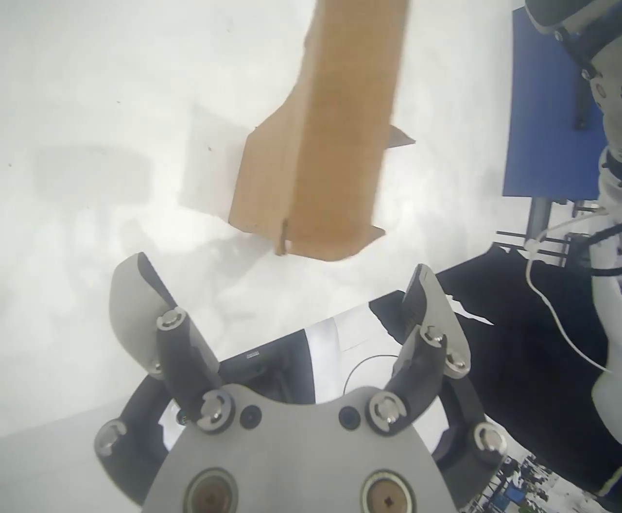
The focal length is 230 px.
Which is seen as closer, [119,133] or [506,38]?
[119,133]

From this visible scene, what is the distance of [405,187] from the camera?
31.2cm

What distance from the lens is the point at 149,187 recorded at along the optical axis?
0.172m

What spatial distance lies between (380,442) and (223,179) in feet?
0.655

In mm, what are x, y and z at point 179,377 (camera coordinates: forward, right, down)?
(65, -35, 34)

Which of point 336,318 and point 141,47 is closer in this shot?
point 141,47

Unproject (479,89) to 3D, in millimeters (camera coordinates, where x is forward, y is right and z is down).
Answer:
(356, 291, -274)

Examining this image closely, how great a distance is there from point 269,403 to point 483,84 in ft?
1.764

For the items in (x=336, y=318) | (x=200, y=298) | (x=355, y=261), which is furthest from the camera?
(x=336, y=318)

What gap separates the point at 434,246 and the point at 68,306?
45.0 cm

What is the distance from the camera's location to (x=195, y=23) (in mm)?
162

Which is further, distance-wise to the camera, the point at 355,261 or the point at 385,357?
the point at 385,357

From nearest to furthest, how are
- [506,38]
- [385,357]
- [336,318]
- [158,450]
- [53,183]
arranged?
1. [158,450]
2. [53,183]
3. [506,38]
4. [336,318]
5. [385,357]

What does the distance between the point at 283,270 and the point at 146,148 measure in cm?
15.5

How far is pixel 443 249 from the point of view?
39.6 centimetres

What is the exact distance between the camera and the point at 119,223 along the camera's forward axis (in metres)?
0.167

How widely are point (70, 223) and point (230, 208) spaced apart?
113mm

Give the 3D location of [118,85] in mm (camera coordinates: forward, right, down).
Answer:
(149, -127, -118)

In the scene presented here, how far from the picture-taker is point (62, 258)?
6.02 inches

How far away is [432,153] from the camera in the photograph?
32.7 cm

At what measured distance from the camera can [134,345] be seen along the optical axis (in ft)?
0.238

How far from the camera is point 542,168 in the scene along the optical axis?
1.472 feet

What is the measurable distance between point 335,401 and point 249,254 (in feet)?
0.577
